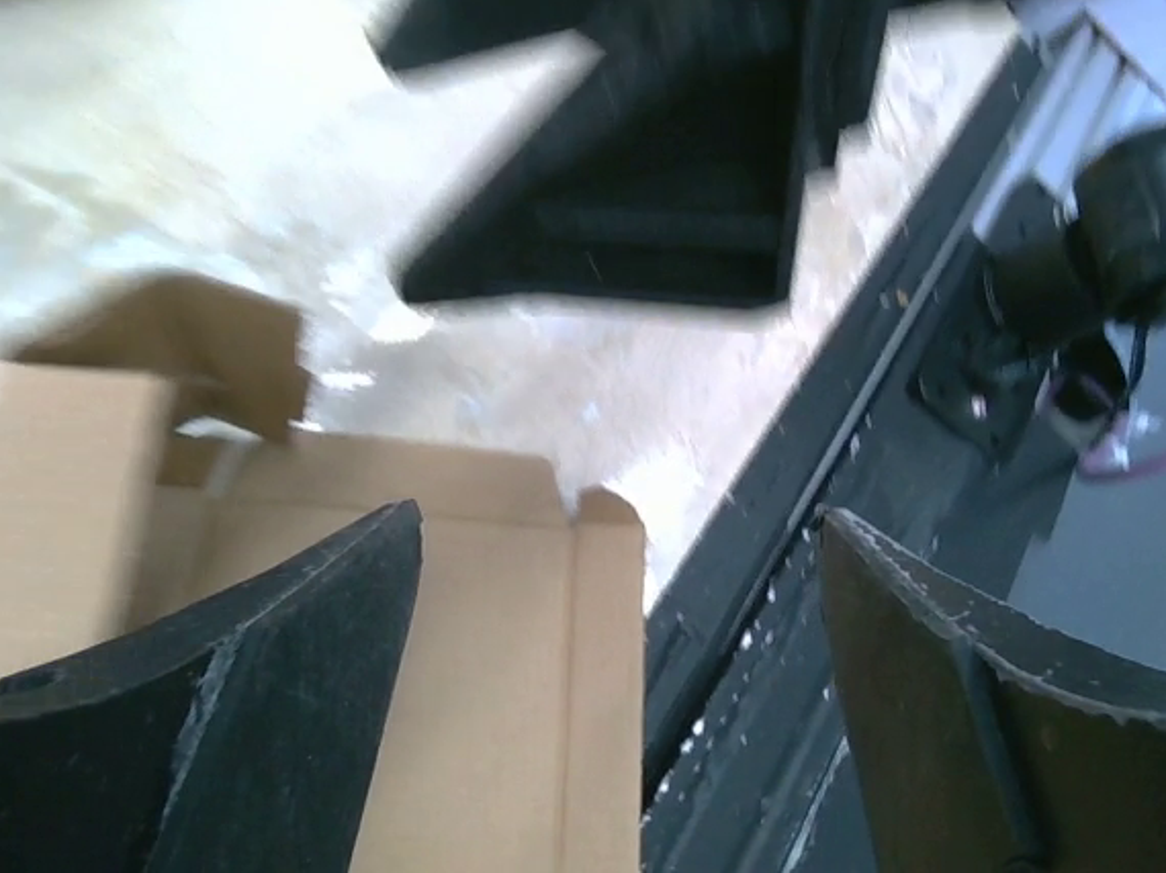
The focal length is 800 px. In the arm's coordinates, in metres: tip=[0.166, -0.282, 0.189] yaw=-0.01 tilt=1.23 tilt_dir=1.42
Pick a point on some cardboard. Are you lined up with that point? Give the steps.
Cardboard: pixel (125, 520)
Going straight down, the gripper lands at: (458, 603)
Offset right in the image ≈ -0.084 m
Offset up in the image ≈ -0.001 m
Image right, in the arm's axes = (cos(yaw), sin(yaw)) = (cos(-0.01), sin(-0.01)) = (1.000, -0.010)
Image up, in the arm's axes = (-sin(yaw), cos(yaw)) = (0.010, 1.000)
Move = offset right × image right + offset up × image up = -0.084 × (1.000, -0.010) + (-0.001) × (0.010, 1.000) = (-0.084, 0.000) m
New position = tip + move = (0.166, -0.282) + (-0.084, 0.000) = (0.082, -0.282) m
Distance to move = √((-0.084)² + 0.000²) = 0.084 m
Lined up (within 0.02 m)? 0.084 ≥ 0.02, so no
